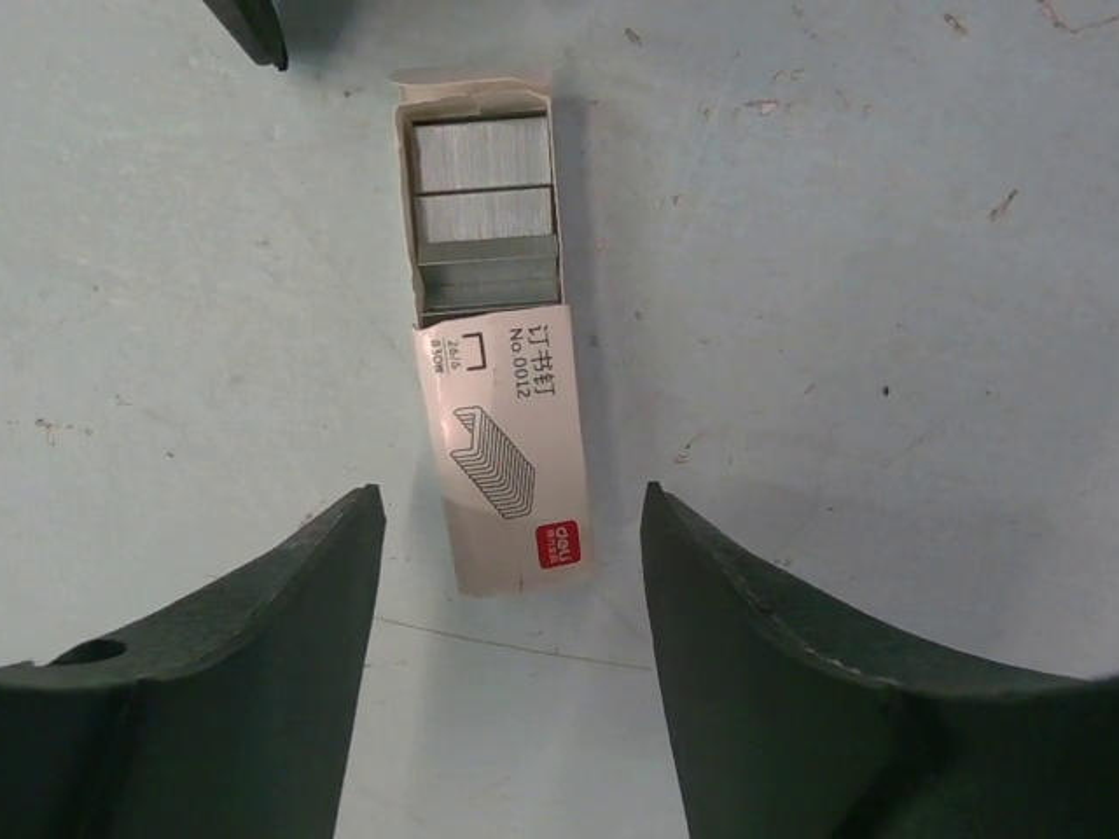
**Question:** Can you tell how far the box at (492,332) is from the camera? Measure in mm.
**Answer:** About 141 mm from the camera.

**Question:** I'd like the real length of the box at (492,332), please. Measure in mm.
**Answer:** It's about 101 mm long.

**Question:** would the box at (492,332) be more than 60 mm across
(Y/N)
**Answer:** N.

